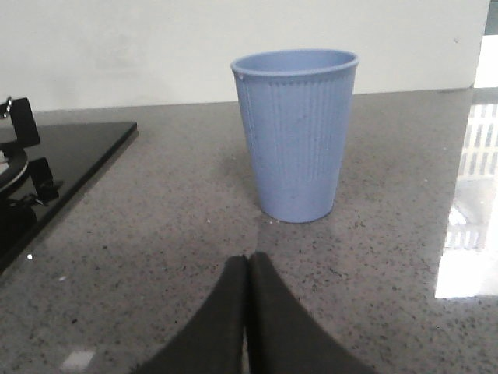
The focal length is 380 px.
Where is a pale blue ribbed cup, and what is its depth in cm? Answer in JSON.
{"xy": [296, 137], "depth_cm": 23.5}
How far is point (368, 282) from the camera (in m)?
0.217
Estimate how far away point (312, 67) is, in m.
0.281
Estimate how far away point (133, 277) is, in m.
0.232
